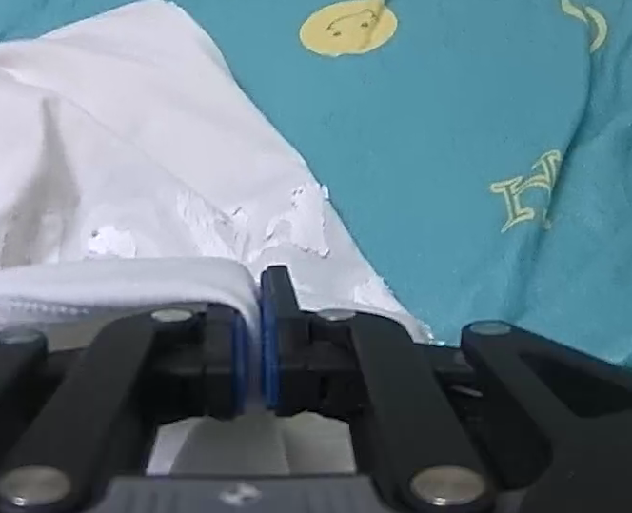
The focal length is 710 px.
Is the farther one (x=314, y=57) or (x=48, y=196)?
(x=314, y=57)

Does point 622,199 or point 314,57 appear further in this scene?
point 314,57

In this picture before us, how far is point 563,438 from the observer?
0.225ft

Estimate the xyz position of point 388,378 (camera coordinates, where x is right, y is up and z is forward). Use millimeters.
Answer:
(9, -15, 86)

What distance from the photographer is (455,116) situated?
1.270ft

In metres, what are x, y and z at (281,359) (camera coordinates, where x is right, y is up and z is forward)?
(-0.005, -0.015, 0.104)

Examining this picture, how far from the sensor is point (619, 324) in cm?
27.5

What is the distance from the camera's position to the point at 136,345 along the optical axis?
93 millimetres

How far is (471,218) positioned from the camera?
33.3cm

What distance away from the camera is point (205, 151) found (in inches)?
12.94

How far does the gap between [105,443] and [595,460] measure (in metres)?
0.049

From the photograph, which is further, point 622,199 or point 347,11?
point 347,11

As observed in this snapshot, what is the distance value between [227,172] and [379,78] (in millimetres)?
141

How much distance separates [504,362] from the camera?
8.9cm

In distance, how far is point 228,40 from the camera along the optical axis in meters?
0.468

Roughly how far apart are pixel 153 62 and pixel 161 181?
91 millimetres

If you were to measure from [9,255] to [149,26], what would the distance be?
0.195 metres

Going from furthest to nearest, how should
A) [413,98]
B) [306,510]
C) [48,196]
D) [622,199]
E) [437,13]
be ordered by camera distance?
[437,13], [413,98], [622,199], [48,196], [306,510]

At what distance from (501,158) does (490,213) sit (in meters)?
0.042

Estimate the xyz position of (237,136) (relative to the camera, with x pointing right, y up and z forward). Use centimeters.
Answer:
(-3.8, 5.8, 33.8)

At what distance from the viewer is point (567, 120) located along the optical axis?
37.8 centimetres

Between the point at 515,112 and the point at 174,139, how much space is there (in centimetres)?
19.2

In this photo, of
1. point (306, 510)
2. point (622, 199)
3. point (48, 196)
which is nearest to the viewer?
point (306, 510)
